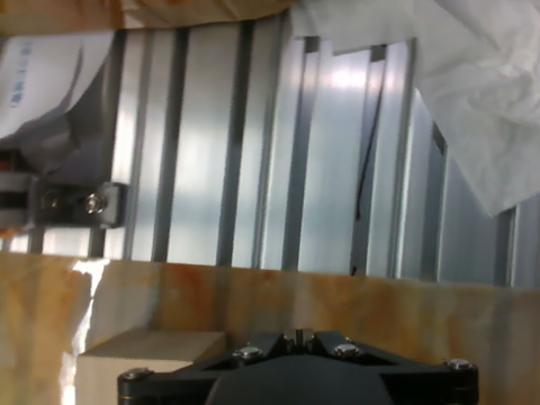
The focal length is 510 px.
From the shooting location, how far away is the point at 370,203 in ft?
0.954

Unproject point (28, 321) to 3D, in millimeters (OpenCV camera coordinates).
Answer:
(-148, 73, 327)

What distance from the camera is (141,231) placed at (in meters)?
0.316

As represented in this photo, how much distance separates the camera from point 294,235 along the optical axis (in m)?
0.298

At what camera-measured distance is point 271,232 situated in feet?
0.987

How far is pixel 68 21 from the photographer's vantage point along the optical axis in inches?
12.16

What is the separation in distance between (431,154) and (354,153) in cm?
4.4

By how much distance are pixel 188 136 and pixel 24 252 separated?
0.126m

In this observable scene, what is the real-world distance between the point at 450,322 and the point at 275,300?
3.94 inches

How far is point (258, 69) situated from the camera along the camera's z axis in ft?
1.004

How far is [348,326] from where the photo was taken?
0.289m

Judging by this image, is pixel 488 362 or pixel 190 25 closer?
pixel 488 362

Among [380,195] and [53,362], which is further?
[53,362]

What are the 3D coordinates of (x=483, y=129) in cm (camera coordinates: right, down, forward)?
(11.9, -4.1, 27.7)

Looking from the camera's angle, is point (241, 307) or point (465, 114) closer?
point (465, 114)

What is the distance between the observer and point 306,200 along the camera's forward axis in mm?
298

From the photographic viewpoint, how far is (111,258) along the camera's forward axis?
0.319 m

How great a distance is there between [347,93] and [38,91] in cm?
18.5

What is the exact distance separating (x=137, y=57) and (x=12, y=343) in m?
0.192

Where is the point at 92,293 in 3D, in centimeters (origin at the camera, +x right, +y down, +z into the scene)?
(-10.7, 5.5, 32.0)

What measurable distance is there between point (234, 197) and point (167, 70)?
0.292 ft
